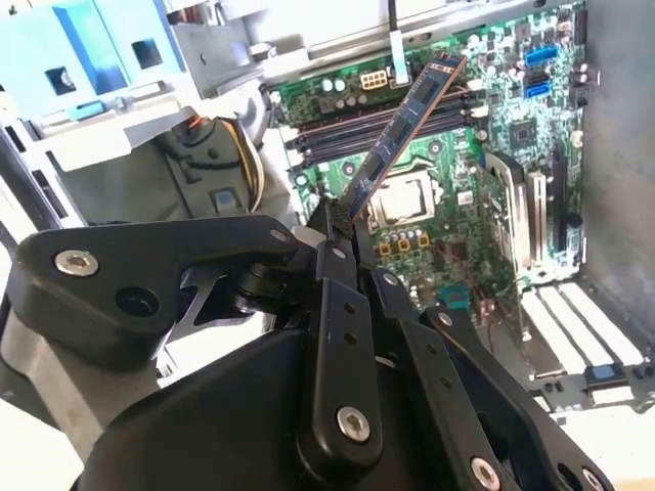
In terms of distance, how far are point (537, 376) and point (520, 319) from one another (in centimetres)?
4.7

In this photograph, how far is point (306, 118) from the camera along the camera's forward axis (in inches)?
13.15

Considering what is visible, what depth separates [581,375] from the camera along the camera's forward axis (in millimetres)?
302

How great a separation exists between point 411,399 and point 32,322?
0.224 ft

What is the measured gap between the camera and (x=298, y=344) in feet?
0.28

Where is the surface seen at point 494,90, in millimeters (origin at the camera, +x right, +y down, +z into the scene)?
(133, -122, 319)

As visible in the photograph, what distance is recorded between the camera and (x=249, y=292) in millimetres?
105

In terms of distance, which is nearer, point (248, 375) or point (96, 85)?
point (248, 375)

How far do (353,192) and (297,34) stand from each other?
0.22 metres

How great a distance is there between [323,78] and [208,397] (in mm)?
299

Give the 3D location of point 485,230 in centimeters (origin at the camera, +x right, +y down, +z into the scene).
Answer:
(14.4, -1.3, 36.5)

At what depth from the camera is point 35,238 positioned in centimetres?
6.8

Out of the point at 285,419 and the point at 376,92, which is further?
the point at 376,92

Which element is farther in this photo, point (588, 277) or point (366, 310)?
point (588, 277)

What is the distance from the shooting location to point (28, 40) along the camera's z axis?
173mm

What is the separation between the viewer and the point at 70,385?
0.201ft

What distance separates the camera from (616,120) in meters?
0.29

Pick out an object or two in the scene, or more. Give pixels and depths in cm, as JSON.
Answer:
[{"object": "green motherboard", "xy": [481, 194], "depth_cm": 34.4}, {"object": "ram", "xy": [403, 128], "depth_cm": 14.8}]
